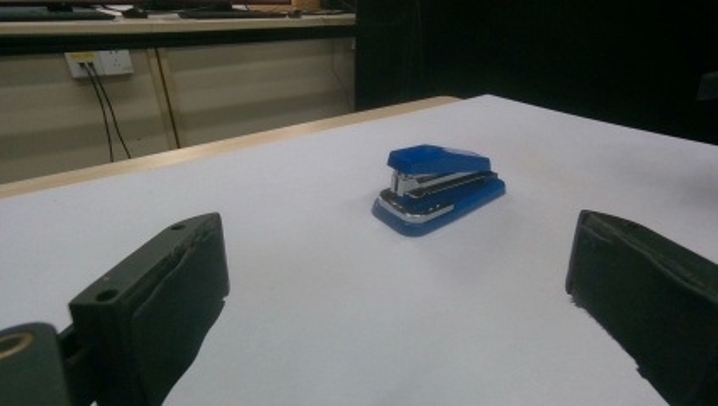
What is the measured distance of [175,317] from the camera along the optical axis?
69 millimetres

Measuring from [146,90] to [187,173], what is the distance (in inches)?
45.71

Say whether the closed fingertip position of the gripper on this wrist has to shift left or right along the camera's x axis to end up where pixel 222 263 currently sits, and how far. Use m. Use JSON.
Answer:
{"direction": "left", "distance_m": 0.042}

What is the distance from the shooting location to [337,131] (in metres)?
0.51

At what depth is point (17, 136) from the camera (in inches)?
43.16

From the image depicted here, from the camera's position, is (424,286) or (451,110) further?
(451,110)

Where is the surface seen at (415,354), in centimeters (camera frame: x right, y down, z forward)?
(3.1, 8.2, 19.9)

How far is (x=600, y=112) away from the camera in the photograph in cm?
85.4

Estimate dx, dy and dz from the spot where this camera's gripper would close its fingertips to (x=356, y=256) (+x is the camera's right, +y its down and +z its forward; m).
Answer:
(-0.012, 0.032, 0.158)

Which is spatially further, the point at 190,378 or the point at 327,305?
the point at 327,305

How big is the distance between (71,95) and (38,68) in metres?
0.10

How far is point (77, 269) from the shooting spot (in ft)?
0.82

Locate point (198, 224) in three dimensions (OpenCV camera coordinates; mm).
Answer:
(-35, 5, 80)

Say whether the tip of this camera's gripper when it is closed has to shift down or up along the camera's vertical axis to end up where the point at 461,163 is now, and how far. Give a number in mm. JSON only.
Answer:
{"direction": "up", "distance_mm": 42}

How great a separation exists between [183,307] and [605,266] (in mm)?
89

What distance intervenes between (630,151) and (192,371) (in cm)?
53.9

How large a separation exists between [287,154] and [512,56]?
845mm

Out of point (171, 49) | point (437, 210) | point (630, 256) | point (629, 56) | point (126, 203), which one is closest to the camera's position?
point (630, 256)

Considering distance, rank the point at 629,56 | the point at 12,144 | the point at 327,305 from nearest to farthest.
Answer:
the point at 327,305
the point at 629,56
the point at 12,144

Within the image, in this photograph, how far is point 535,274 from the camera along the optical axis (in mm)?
258

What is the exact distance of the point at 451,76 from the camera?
4.001 feet

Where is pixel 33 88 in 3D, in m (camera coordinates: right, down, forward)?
(-0.972, -0.342, 1.087)

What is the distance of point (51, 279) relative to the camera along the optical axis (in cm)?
24.2

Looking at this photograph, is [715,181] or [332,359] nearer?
[332,359]

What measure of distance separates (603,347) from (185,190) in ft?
1.16

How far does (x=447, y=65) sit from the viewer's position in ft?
4.00

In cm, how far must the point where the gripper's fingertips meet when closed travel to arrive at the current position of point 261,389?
12.1
